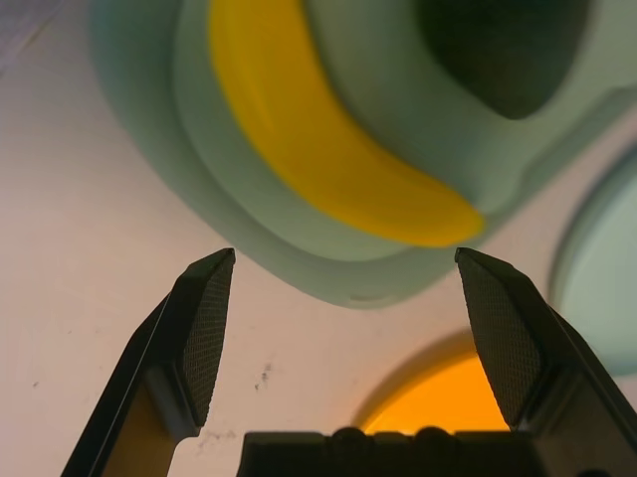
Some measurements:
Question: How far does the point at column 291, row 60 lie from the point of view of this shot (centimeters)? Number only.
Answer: 14.7

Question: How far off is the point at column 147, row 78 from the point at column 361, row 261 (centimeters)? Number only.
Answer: 12.6

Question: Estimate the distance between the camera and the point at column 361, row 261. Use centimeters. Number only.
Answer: 20.0

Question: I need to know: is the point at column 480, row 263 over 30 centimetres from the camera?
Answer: nope

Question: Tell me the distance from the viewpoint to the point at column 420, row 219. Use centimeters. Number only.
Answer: 18.6

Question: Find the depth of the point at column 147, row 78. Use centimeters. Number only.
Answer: 15.3

